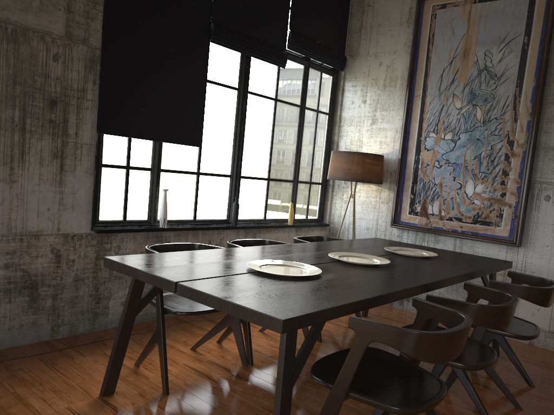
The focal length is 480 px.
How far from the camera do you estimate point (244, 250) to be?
4.07 meters

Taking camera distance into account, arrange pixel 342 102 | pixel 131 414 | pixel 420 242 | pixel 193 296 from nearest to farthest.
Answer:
pixel 193 296, pixel 131 414, pixel 420 242, pixel 342 102

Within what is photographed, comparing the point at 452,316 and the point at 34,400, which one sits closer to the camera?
the point at 452,316

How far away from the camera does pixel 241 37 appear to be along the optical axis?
5481mm

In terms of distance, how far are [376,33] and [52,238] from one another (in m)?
5.10

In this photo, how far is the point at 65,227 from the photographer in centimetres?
427

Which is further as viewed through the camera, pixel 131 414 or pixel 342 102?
pixel 342 102

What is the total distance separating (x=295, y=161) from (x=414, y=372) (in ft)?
14.0

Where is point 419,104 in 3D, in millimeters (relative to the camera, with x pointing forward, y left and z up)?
(6319, -1871, 1562)

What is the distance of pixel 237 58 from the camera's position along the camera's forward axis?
5645mm

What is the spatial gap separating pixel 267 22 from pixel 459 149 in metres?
2.83

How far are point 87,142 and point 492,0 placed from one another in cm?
488

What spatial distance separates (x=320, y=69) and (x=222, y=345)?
165 inches

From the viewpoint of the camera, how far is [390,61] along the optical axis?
664 cm

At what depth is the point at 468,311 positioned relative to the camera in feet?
9.76

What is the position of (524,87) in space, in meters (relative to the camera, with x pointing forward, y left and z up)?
(5.48, -2.83, 1.55)

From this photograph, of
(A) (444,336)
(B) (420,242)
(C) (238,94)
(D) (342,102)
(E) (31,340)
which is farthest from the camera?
(D) (342,102)

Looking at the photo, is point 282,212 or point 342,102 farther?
point 342,102

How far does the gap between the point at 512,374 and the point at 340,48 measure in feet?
15.9

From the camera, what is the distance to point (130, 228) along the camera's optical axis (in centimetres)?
476

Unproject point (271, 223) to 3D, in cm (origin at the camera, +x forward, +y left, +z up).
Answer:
(644, 8, -1)

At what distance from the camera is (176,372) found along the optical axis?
3888 millimetres

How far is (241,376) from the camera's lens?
3.93 metres
